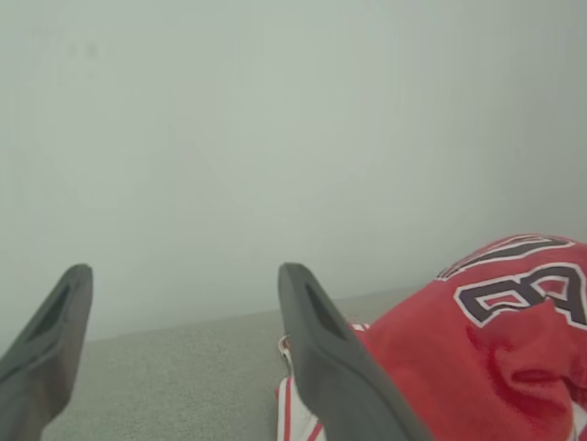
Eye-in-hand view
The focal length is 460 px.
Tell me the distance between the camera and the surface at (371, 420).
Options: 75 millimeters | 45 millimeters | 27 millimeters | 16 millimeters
75 millimeters
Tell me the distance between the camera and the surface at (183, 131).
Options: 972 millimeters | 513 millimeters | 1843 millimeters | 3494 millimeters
513 millimeters
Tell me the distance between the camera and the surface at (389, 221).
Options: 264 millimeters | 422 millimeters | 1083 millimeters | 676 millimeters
676 millimeters
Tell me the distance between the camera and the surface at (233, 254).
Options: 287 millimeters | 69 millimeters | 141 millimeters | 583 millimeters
583 millimeters
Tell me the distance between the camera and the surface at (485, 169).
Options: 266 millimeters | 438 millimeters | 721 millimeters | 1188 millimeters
721 millimeters
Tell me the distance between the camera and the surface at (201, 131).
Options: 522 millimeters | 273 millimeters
522 millimeters
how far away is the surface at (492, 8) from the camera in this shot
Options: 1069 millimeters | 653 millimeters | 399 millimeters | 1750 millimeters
653 millimeters
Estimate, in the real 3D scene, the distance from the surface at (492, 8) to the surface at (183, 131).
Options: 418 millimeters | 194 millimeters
418 millimeters
